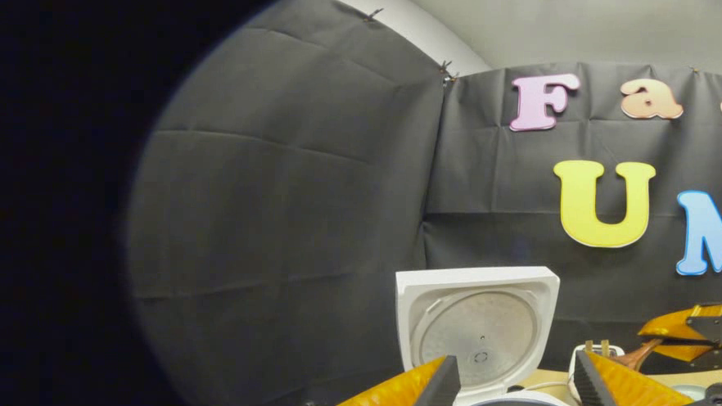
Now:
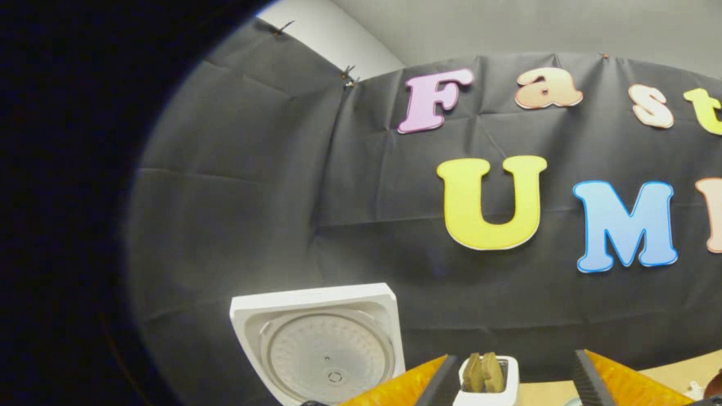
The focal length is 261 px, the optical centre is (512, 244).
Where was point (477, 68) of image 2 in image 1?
[581, 74]
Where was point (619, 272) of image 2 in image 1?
[711, 277]
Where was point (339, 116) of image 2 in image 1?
[444, 109]
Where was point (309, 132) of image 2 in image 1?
[416, 121]
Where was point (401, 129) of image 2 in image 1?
[513, 127]
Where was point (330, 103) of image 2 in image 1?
[432, 95]
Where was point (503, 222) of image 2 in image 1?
[615, 222]
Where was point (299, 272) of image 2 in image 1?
[403, 255]
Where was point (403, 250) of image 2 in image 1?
[517, 242]
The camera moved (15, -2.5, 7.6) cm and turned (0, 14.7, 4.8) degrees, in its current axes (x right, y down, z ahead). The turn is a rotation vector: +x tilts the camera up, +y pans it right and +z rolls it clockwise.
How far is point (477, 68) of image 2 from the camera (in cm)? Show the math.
In image 1: (581, 74)
Lens distortion: too large to triangulate
Depth by eye ≈ 90.3 cm
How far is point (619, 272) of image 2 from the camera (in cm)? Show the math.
In image 1: (711, 277)
Lens distortion: too large to triangulate
Depth by eye ≈ 77.6 cm
